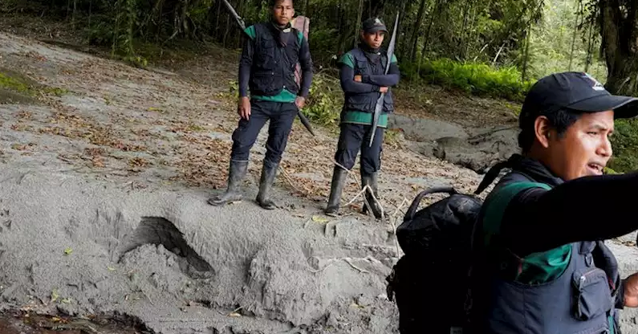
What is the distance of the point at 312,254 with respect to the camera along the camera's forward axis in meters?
6.16

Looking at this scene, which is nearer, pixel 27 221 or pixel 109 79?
pixel 27 221

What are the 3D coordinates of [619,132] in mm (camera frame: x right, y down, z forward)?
(5333, -614, 13513)

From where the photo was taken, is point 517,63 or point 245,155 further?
point 517,63

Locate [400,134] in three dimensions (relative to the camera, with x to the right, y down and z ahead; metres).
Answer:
(1.30, -0.52, 12.43)

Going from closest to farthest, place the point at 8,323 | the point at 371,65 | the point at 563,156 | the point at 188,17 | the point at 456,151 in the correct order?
the point at 563,156
the point at 8,323
the point at 371,65
the point at 456,151
the point at 188,17

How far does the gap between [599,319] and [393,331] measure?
4.03m

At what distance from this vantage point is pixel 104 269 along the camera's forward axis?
6021mm

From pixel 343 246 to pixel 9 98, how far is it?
544 cm

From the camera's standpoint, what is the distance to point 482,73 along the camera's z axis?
64.9ft

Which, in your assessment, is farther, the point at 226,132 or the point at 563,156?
the point at 226,132

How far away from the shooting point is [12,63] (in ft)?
38.4

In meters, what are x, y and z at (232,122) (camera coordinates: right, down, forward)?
(-1.24, -0.64, 11.27)

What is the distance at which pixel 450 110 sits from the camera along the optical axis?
51.8ft

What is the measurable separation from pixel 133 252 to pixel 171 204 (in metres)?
0.49

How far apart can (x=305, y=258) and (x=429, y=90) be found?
11901 mm

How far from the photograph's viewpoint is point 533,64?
2502cm

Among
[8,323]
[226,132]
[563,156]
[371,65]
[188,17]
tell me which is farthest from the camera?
[188,17]

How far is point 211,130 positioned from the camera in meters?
10.2

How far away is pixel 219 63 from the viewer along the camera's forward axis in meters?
16.6

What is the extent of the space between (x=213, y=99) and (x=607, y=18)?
24.5ft

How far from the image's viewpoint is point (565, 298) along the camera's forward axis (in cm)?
180

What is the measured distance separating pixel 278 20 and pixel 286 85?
0.55 meters
